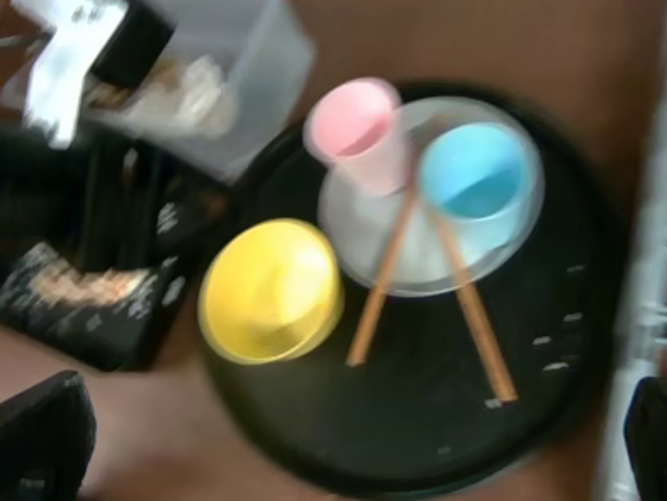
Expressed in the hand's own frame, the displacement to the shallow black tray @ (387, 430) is 0.026 m to the right, 0.257 m down and 0.232 m forward.
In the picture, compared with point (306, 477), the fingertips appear higher.
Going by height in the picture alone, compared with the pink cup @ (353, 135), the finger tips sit lower.
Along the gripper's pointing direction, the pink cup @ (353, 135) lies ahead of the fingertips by 0.393 m.
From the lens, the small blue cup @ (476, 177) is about 0.430 m away.
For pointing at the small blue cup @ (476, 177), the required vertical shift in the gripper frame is down.
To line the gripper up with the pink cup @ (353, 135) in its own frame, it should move 0.001 m to the left and 0.078 m down.
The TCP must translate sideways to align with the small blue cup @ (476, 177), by 0.095 m to the right.
